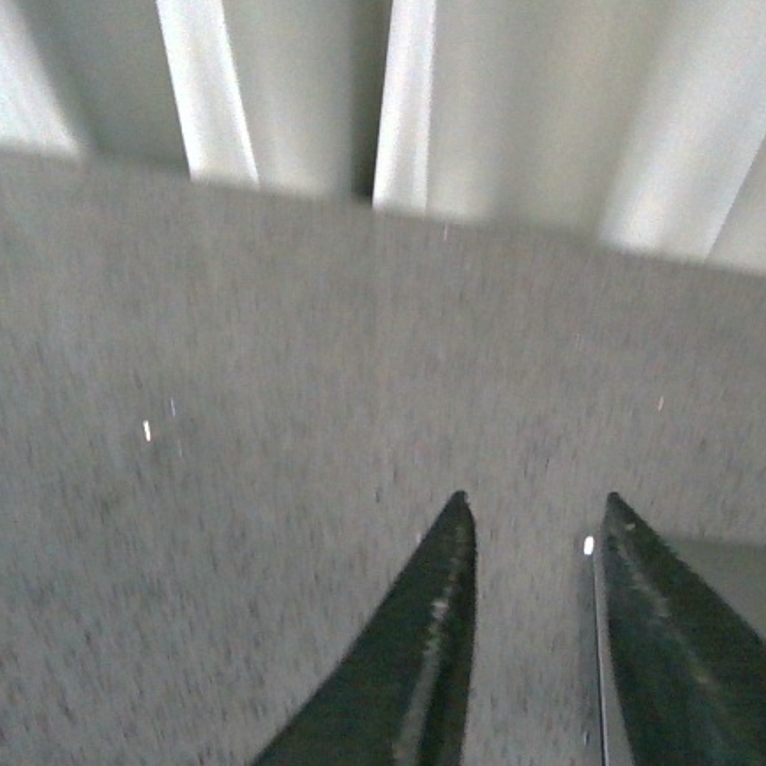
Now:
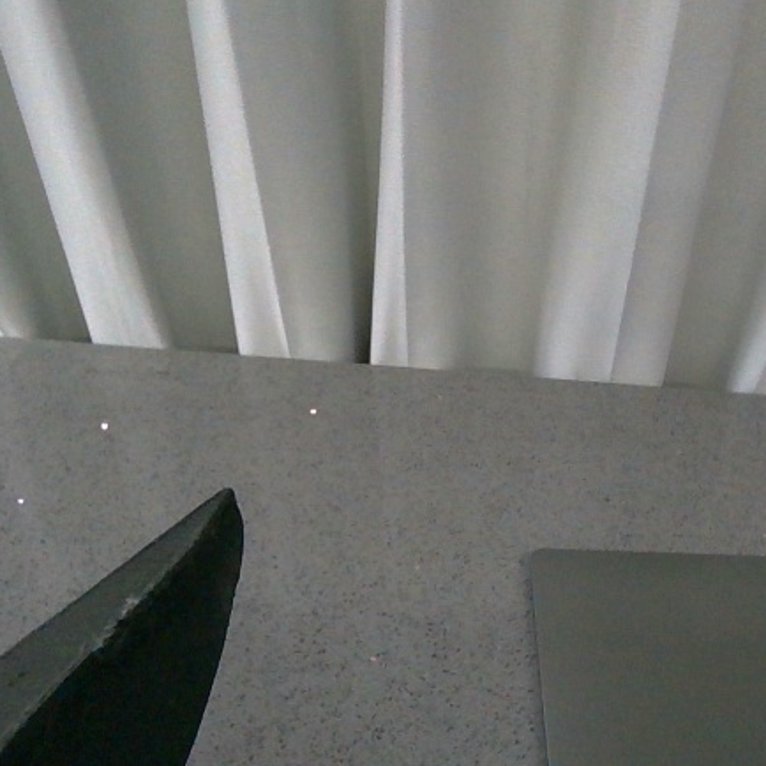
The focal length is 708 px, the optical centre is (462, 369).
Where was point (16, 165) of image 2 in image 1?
out of view
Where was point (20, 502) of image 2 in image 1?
out of view
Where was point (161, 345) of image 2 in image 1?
[75, 150]
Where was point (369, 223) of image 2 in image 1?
out of view
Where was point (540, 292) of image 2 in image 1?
[628, 119]
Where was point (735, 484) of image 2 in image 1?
out of view
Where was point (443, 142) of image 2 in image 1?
out of view
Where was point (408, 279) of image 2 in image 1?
[436, 79]
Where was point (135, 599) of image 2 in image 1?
on the gripper
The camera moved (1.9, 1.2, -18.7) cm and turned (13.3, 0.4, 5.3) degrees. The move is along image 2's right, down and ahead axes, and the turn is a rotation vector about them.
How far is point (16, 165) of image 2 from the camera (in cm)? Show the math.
Match in image 1: out of view, so can't triangulate
Depth ≈ 61.3 cm
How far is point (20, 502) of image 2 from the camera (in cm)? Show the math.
Match in image 1: out of view, so can't triangulate
Depth ≈ 49.7 cm
